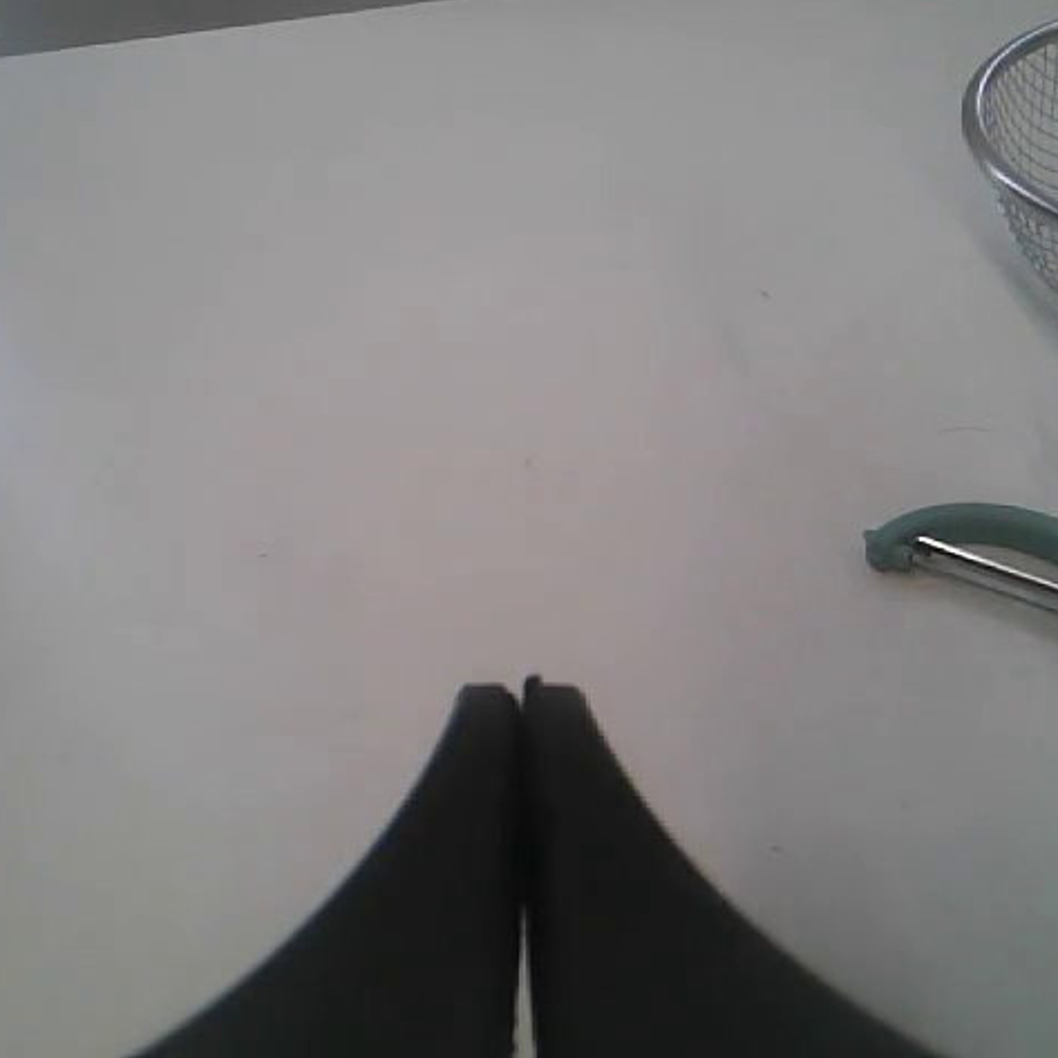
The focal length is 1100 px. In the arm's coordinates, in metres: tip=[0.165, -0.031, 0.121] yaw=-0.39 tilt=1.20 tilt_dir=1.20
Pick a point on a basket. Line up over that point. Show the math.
Basket: at (987, 153)
Going straight down, the gripper lands: below the image
Error right in the image ≈ 0.144 m
Error up in the image ≈ 0.249 m
Image right, in the arm's axes = (cos(yaw), sin(yaw)) = (cos(-0.39), sin(-0.39)) = (0.925, -0.380)
Image up, in the arm's axes = (-sin(yaw), cos(yaw)) = (0.380, 0.925)
Move = error right × image right + error up × image up = 0.144 × (0.925, -0.380) + 0.249 × (0.380, 0.925) = (0.228, 0.176) m
New position = tip + move = (0.165, -0.031) + (0.228, 0.176) = (0.393, 0.145) m
Distance to move = √(0.228² + 0.176²) = 0.288 m
Lined up to begin with (within 0.02 m)? 0.288 ≥ 0.02, so no
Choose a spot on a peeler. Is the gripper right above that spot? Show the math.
Peeler: at (1012, 571)
Going straight down, the gripper lands: below the image
Error right in the image ≈ 0.131 m
Error up in the image ≈ 0.137 m
Image right, in the arm's axes = (cos(yaw), sin(yaw)) = (cos(-0.39), sin(-0.39)) = (0.925, -0.380)
Image up, in the arm's axes = (-sin(yaw), cos(yaw)) = (0.380, 0.925)
Move = error right × image right + error up × image up = 0.131 × (0.925, -0.380) + 0.137 × (0.380, 0.925) = (0.173, 0.077) m
New position = tip + move = (0.165, -0.031) + (0.173, 0.077) = (0.338, 0.046) m
Distance to move = √(0.173² + 0.077²) = 0.189 m
Lined up (within 0.02 m)? 0.189 ≥ 0.02, so no
